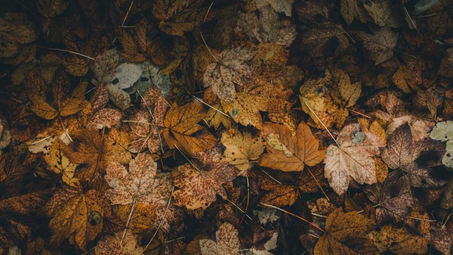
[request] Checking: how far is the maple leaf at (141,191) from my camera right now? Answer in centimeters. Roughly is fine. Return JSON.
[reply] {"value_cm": 44}
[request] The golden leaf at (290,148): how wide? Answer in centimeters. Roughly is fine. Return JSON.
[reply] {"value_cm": 9}
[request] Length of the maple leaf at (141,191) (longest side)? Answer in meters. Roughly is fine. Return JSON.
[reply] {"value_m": 0.13}
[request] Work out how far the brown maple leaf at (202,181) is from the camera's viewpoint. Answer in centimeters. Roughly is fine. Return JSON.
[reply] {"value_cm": 44}
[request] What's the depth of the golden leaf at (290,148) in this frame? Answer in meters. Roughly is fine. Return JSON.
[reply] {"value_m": 0.44}
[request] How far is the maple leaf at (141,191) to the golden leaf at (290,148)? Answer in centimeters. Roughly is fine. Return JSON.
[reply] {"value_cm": 24}
